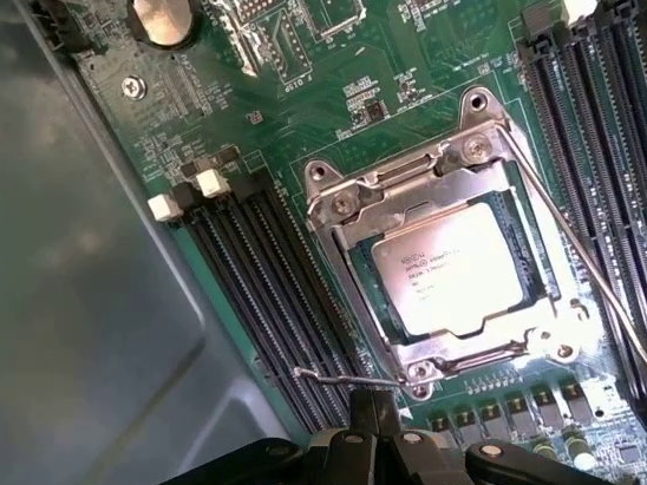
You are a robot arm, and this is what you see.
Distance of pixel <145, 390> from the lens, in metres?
~0.144 m
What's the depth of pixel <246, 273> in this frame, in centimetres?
~17.6 cm
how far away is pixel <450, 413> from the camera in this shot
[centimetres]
~18.4 cm
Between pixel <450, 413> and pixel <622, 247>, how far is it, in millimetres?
~90 mm
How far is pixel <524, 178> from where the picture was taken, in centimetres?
~14.6 cm
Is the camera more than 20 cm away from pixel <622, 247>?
no
